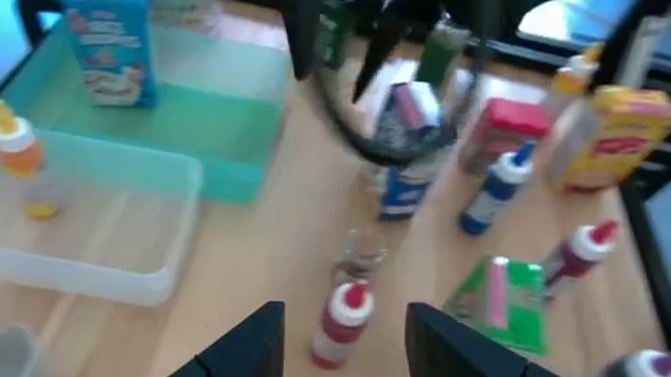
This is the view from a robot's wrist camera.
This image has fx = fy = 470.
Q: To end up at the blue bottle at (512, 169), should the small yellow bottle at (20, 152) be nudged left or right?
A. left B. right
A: B.
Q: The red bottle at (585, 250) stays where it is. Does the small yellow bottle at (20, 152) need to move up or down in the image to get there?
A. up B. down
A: B.
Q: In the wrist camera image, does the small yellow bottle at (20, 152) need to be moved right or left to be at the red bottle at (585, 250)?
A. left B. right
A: B.
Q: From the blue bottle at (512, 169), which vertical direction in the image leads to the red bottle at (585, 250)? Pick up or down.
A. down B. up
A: A.
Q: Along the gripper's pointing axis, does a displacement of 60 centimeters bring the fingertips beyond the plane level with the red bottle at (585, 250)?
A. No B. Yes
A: B.
